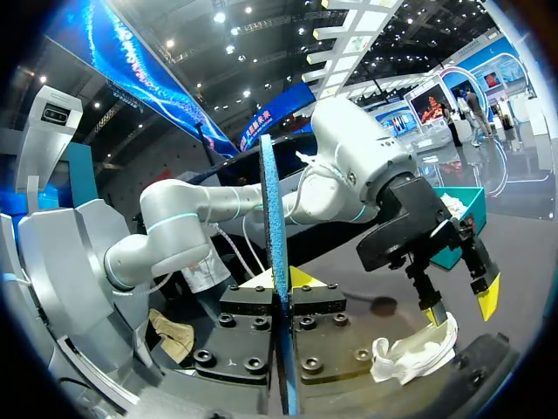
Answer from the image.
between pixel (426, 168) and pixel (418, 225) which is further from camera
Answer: pixel (426, 168)
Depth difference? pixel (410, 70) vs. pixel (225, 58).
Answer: approximately 0.89 meters
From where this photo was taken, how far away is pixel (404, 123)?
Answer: approximately 5.45 meters
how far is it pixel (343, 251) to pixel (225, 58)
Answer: approximately 5.99 meters
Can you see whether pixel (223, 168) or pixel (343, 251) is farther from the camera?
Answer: pixel (223, 168)
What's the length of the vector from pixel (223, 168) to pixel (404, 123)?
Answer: approximately 6.65 meters
